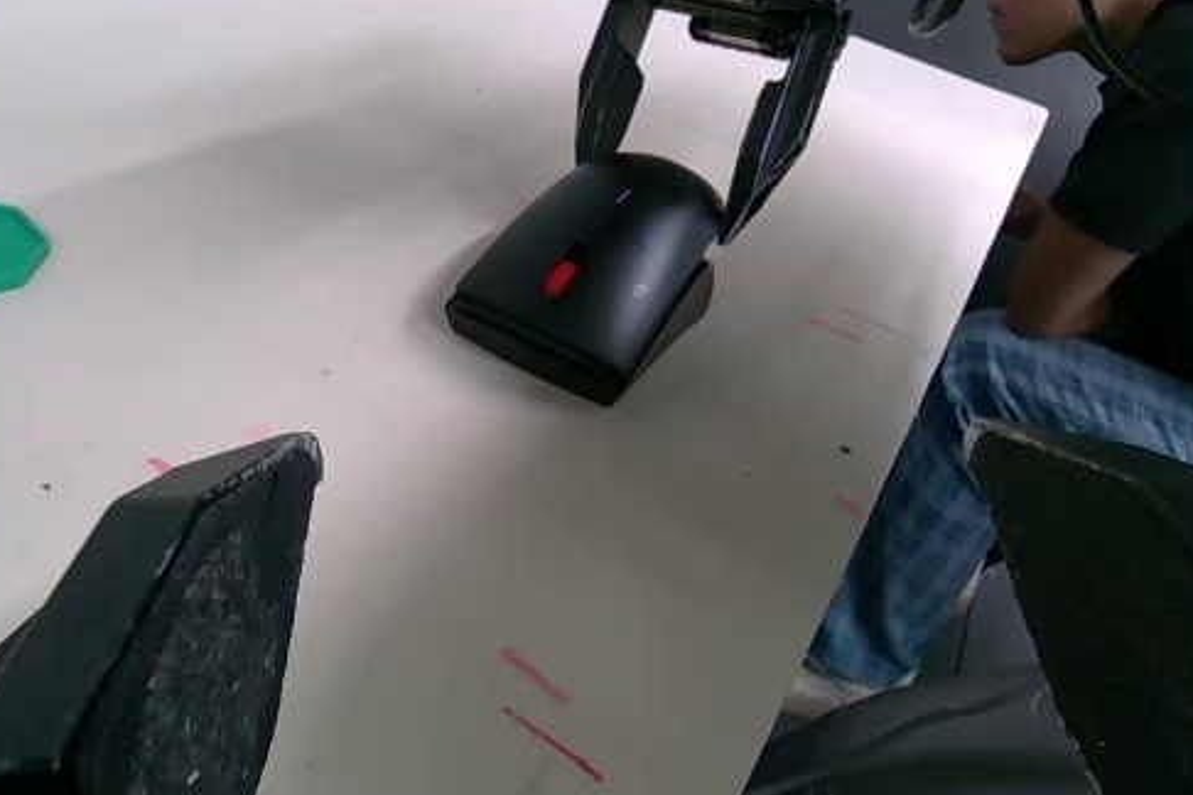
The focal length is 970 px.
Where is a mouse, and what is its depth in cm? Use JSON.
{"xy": [595, 278], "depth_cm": 27.1}
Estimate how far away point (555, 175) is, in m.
0.374
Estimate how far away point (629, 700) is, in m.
0.182
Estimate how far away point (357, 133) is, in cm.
36.1
